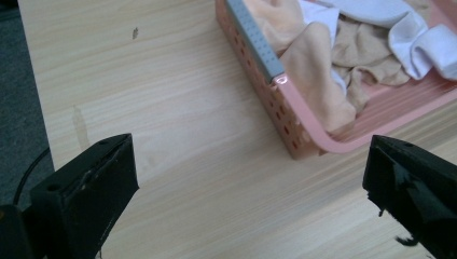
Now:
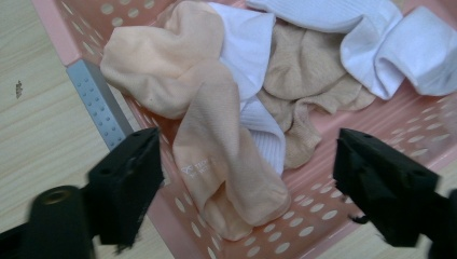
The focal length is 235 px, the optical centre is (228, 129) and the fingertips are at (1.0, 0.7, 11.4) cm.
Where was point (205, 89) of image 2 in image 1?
[310, 28]
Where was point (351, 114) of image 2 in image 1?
[391, 89]
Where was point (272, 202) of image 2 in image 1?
[348, 114]
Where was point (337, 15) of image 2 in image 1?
[385, 14]
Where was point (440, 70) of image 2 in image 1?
out of view
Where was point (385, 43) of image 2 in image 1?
[418, 40]
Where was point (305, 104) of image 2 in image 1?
[360, 70]
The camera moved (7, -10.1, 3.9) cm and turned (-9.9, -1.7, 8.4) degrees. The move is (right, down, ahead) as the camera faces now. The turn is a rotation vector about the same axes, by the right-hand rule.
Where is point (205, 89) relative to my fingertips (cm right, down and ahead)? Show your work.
In image 1: (310, 28)
Lens distortion: small
Without the rotation = (310, 28) rotated by (9.9, 1.7, -8.4) degrees = (306, -39)
Parallax in y = -39 - 89 = -128 px
Pixels from centre = -39 - 129 = -168 px
Depth = (focal length * move down - pixels from centre * move ahead) / parallax = (235 * (-10.1) - (-168) * 3.9) / (-128) = (-2373.5 - (-655.2)) / (-128) = -1718.3 / (-128) = 13.4 cm
Right of the camera = (x - centre x) * depth / focal length = (205 - 228) * 13.4 / 235 = -1.3 cm
Down from the camera = (y - centre y) * depth / focal length = (89 - 129) * 13.4 / 235 = -2.3 cm
Offset = (right, down, depth) - fingertips = (-1.3, -2.3, 13.4) - (1.0, 0.7, 11.4) = (-2.3, -3.0, 2.0) cm
Between the fingers? no
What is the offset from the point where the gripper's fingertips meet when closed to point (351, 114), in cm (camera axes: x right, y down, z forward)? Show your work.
In image 1: (391, 89)
Lens distortion: small
Without the rotation = (391, 89) rotated by (9.9, 1.7, -8.4) degrees = (400, 18)
Parallax in y = 18 - 114 = -96 px
Pixels from centre = 18 - 129 = -111 px
Depth = (focal length * move down - pixels from centre * move ahead) / parallax = (235 * (-10.1) - (-111) * 3.9) / (-96) = (-2373.5 - (-432.9)) / (-96) = -1940.6 / (-96) = 20.2 cm
Right of the camera = (x - centre x) * depth / focal length = (351 - 228) * 20.2 / 235 = 10.6 cm
Down from the camera = (y - centre y) * depth / focal length = (114 - 129) * 20.2 / 235 = -1.3 cm
Offset = (right, down, depth) - fingertips = (10.6, -1.3, 20.2) - (1.0, 0.7, 11.4) = (9.6, -2.0, 8.8) cm
Between the fingers? no
